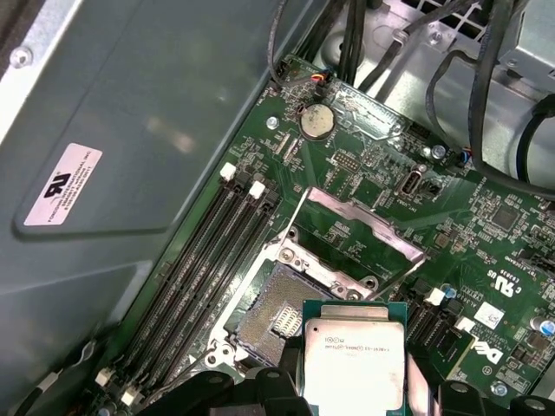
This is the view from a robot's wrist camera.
- nearer of point x=283, y=332 and point x=137, y=180: Point x=137, y=180
- point x=270, y=312 depth: 21.0 centimeters
- point x=342, y=169 z-depth: 20.8 centimeters
